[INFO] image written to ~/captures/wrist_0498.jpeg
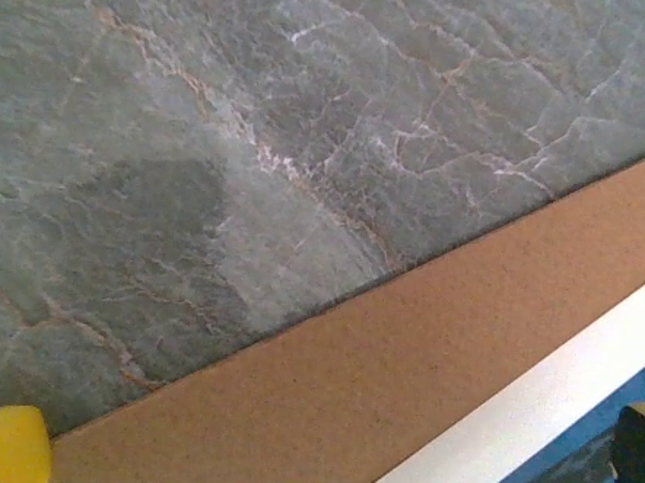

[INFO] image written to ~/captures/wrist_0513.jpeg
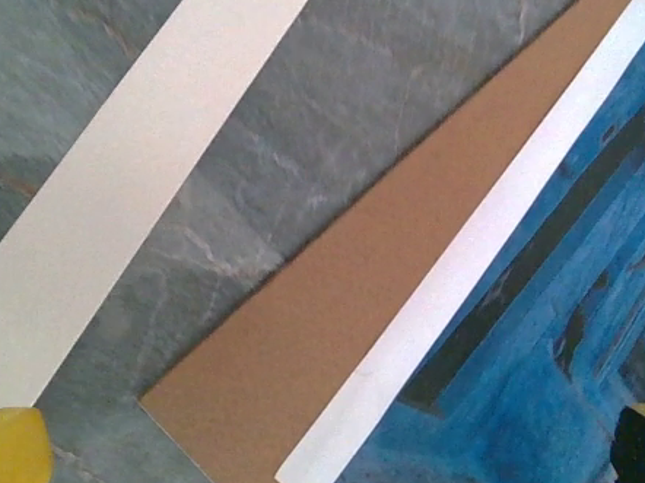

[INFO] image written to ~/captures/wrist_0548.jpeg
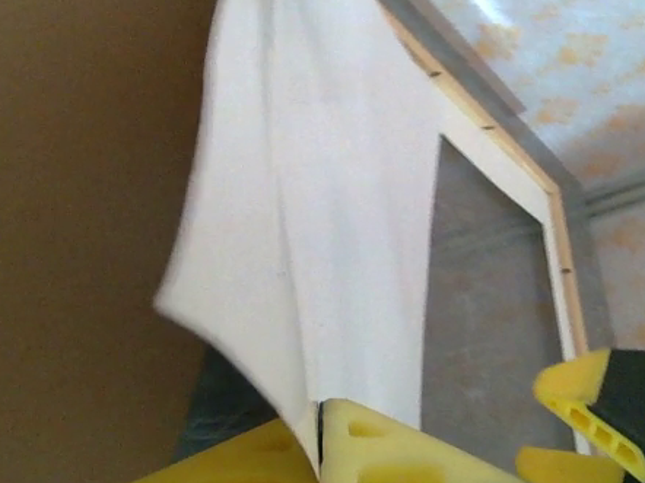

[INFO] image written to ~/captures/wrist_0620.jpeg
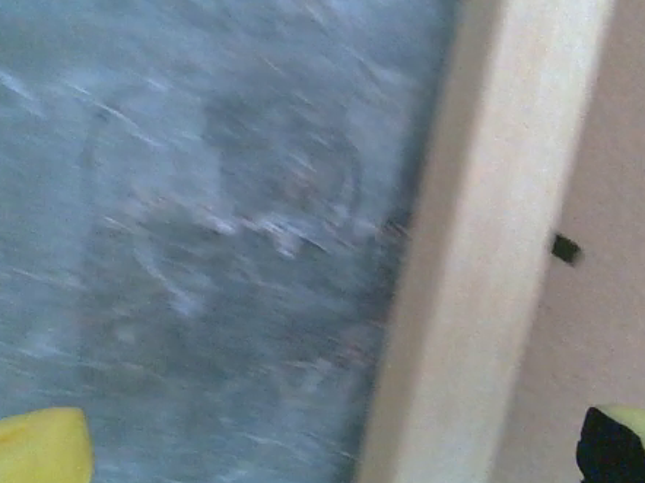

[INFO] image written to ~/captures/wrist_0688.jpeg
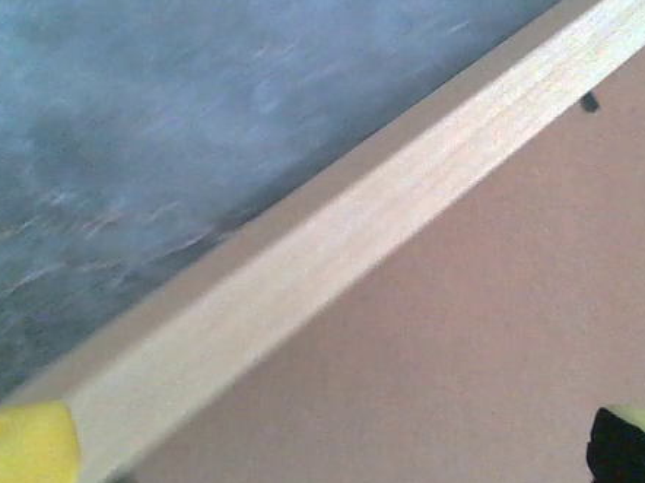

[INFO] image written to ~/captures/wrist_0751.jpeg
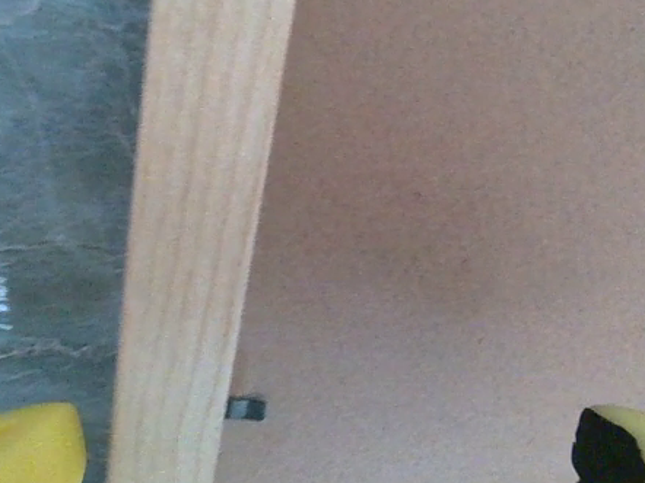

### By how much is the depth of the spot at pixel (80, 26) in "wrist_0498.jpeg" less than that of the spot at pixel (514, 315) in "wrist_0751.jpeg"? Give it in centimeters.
4

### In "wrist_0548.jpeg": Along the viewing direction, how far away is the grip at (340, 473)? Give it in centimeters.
7

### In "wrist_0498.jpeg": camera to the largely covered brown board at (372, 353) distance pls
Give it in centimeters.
11

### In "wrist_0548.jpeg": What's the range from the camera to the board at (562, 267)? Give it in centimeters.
58

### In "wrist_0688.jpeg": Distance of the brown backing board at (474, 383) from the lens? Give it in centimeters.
18

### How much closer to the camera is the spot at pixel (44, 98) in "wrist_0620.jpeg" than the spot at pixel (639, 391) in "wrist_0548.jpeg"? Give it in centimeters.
14

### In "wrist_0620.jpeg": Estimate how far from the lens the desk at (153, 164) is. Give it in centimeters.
12

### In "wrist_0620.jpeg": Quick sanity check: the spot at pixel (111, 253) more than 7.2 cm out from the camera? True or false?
true

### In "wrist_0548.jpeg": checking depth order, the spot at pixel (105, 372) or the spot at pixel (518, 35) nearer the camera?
spot at pixel (105, 372)

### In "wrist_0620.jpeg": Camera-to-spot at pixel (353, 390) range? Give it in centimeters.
13

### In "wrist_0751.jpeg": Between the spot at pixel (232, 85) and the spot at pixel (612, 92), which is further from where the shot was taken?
spot at pixel (612, 92)

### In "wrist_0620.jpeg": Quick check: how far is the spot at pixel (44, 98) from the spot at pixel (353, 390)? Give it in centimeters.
9

